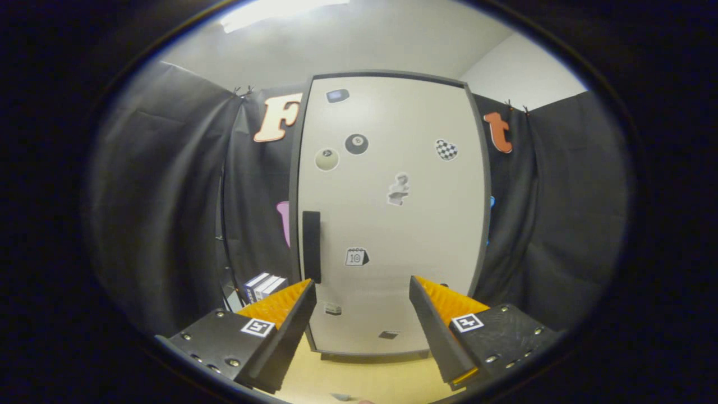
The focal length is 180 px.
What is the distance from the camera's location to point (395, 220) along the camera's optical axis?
30.5 cm

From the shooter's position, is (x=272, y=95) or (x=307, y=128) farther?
(x=272, y=95)

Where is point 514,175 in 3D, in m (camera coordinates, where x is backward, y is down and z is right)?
(-0.699, -0.202, 0.786)

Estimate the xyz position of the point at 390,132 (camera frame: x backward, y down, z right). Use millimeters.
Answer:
(-298, -156, 48)

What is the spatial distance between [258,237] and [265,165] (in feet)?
1.23

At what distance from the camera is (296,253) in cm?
30.9

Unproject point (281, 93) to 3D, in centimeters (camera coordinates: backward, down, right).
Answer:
(-71.3, -70.5, -43.5)

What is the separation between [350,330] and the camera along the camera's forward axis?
0.33m

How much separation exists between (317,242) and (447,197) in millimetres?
238

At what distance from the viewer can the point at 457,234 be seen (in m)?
0.30

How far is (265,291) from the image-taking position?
502 mm

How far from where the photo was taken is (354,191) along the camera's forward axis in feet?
1.00

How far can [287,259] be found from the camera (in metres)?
0.75

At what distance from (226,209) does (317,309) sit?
0.72 metres

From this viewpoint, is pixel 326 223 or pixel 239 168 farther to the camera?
pixel 239 168

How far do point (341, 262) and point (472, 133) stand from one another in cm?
37.9

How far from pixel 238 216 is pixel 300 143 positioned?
25.83 inches

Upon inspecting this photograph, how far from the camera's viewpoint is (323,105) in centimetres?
30.3

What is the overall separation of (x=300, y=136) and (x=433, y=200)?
0.28 m

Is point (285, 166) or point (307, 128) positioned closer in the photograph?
point (307, 128)

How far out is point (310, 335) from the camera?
33.6cm
